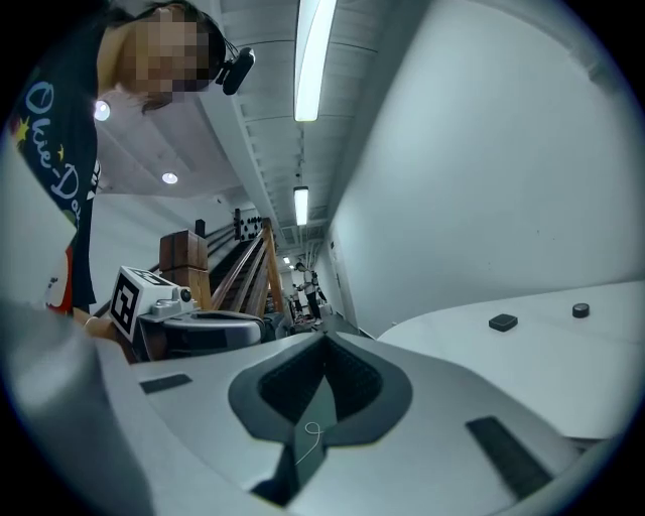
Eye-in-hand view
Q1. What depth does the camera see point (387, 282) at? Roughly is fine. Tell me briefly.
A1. Point (387, 282) lies at roughly 1.45 meters from the camera.

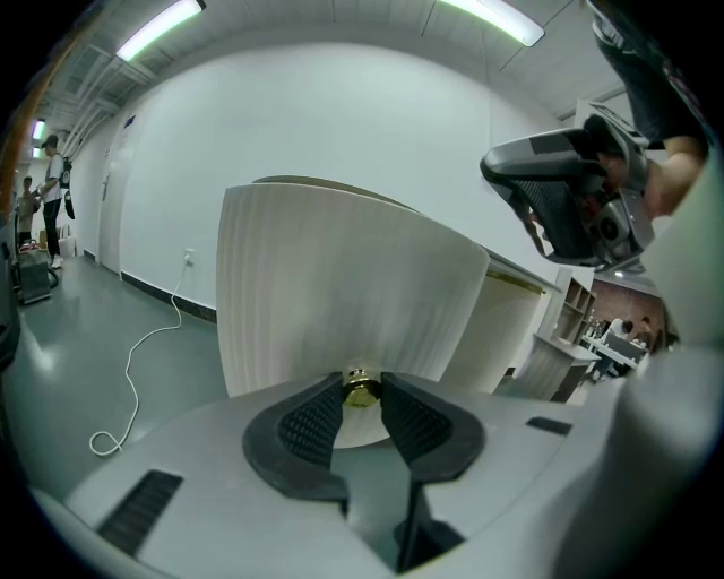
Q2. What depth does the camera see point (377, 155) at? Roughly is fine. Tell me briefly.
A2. Point (377, 155) lies at roughly 0.78 meters from the camera.

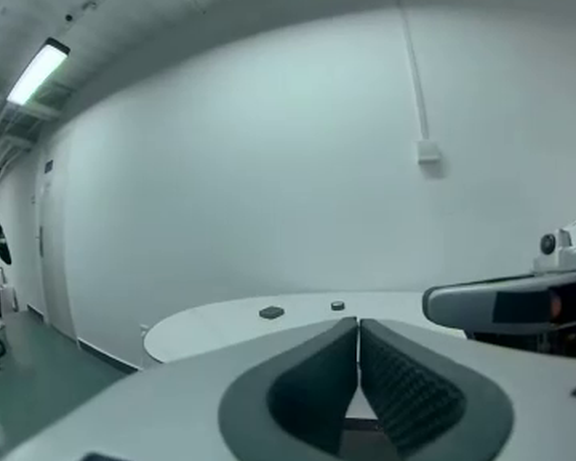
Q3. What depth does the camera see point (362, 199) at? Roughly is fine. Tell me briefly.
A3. Point (362, 199) lies at roughly 1.00 meters from the camera.

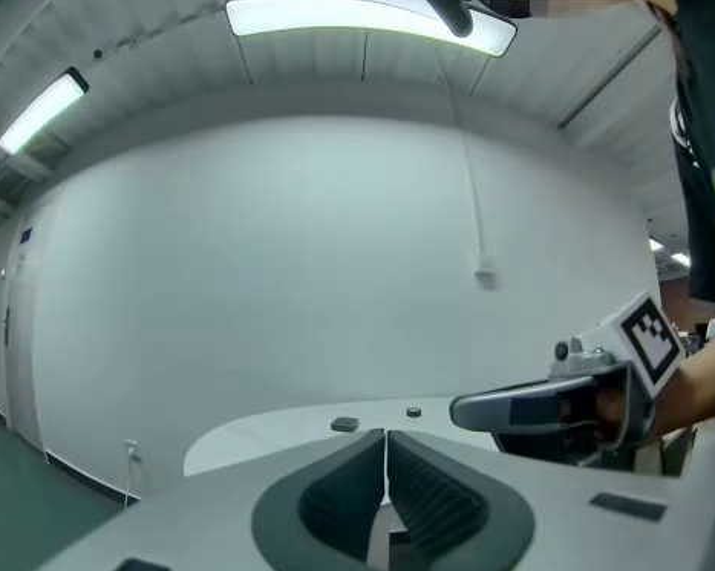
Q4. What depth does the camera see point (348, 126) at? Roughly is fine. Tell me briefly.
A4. Point (348, 126) lies at roughly 1.16 meters from the camera.

